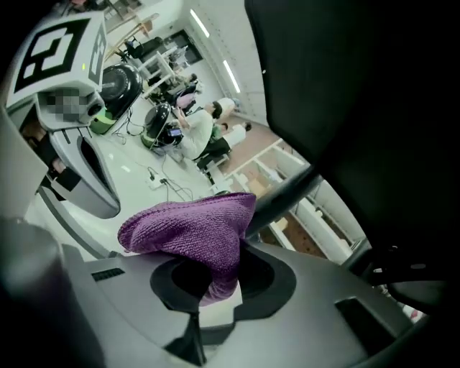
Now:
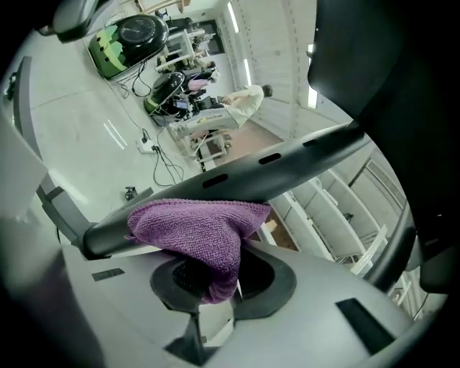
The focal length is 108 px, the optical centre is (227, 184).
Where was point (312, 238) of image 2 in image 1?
[322, 229]
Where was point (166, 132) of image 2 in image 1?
[168, 159]
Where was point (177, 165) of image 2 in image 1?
[185, 188]
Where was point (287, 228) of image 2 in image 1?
[300, 222]
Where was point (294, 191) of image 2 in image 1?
hidden
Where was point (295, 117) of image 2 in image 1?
hidden
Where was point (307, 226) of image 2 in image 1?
[316, 217]
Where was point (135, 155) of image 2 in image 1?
[148, 193]
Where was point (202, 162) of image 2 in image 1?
[208, 172]
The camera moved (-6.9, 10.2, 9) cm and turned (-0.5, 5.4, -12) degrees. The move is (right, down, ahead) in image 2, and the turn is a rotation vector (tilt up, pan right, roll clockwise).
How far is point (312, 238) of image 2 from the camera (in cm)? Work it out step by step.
Same point in image 1: (322, 229)
Lens distortion: too large to triangulate
Depth by eye ≈ 87.0 cm
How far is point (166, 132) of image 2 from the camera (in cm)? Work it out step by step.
Same point in image 1: (168, 159)
Lens distortion: too large to triangulate
Depth by eye ≈ 107.4 cm
